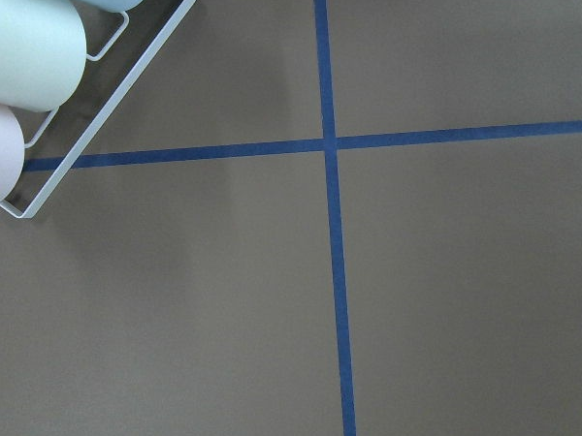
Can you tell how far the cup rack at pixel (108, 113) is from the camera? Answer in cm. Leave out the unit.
36.7
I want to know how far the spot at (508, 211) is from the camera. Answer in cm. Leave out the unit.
36.1
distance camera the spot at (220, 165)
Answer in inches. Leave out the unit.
14.4
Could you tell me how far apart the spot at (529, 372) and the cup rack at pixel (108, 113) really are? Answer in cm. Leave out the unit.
40.0
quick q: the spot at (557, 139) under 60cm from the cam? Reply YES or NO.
YES
